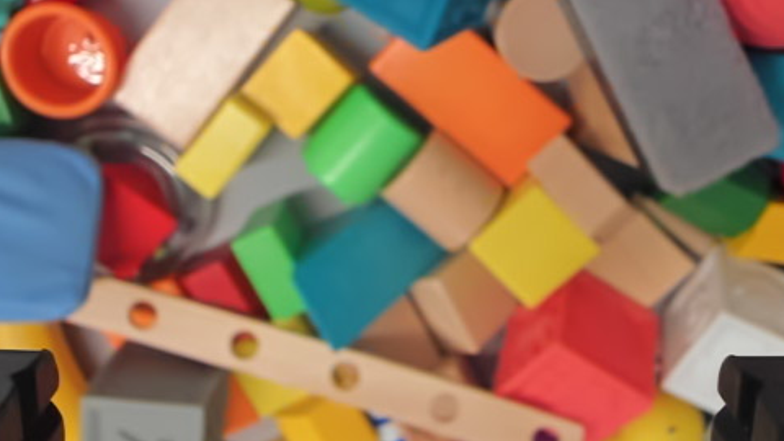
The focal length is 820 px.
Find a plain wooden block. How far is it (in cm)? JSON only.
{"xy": [226, 8], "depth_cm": 37.8}
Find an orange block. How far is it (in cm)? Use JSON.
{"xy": [458, 82], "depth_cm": 38.7}
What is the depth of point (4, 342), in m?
0.406
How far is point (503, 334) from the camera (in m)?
0.443
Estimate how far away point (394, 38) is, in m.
0.384
